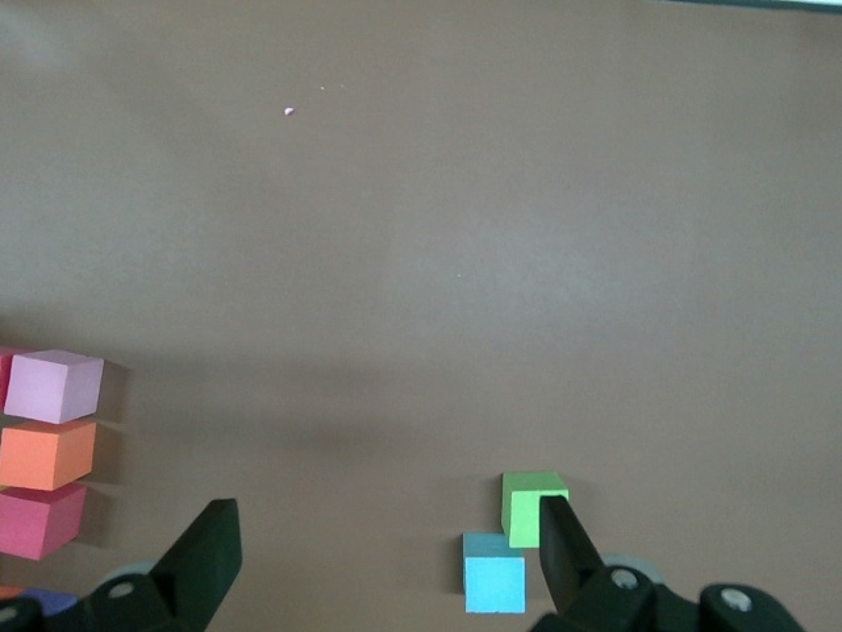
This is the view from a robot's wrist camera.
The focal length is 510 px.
left/right shift for the green cube near (524, 487) = 119 millimeters to the right
planar fingertip move to the light blue cube near (495, 566) = 88 millimeters to the right / 238 millimeters down
the green cube near (524, 487) approach depth from fingertips = 349 millimeters
fingertips to the light blue cube near (495, 566) along approach axis = 334 millimeters
